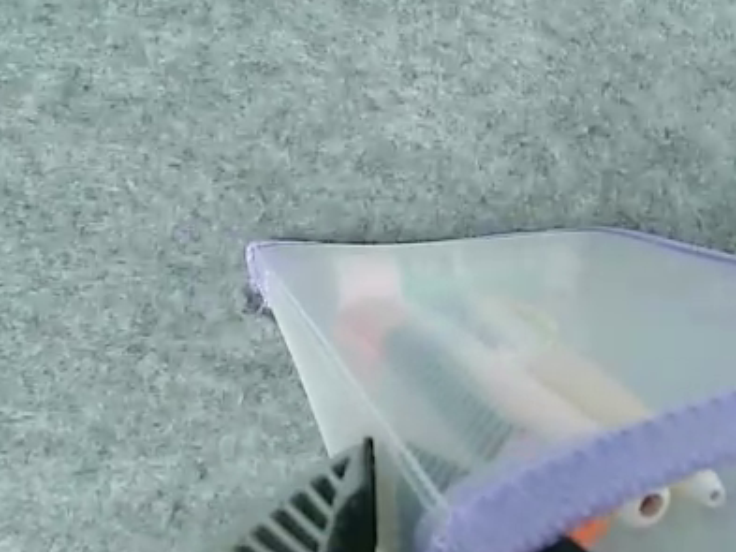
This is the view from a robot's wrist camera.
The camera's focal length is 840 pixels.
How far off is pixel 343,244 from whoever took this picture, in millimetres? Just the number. 296
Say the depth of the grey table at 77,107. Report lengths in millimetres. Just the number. 296
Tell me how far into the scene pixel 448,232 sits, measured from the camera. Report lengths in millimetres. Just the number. 302
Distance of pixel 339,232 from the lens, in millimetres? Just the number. 297
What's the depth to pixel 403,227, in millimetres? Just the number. 300
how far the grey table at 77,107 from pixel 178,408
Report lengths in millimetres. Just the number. 105
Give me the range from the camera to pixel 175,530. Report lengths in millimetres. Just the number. 275
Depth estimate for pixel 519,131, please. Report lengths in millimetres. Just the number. 311
